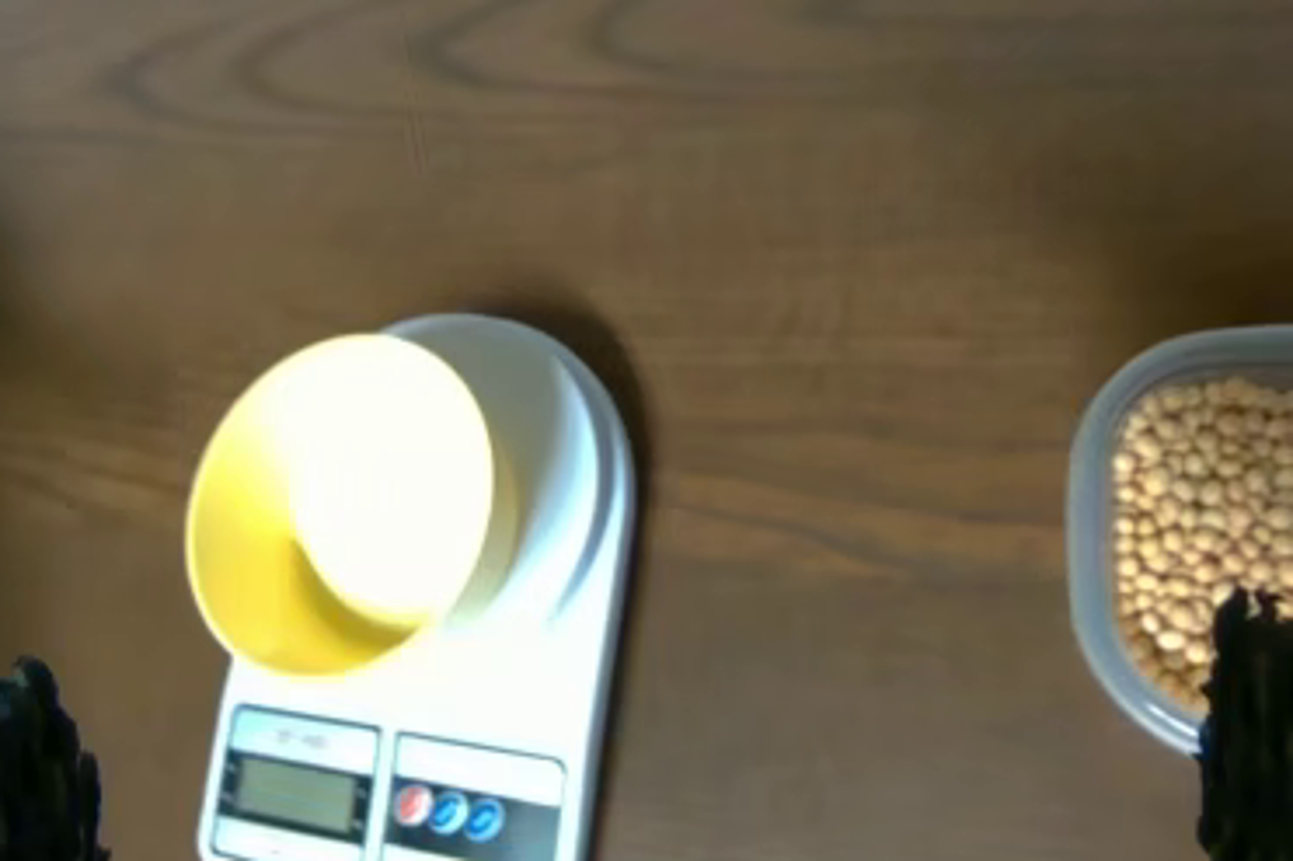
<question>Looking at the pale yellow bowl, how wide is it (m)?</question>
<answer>0.114 m</answer>
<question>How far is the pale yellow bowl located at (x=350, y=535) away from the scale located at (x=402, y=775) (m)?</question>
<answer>0.088 m</answer>
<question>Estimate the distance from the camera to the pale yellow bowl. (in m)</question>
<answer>0.423 m</answer>
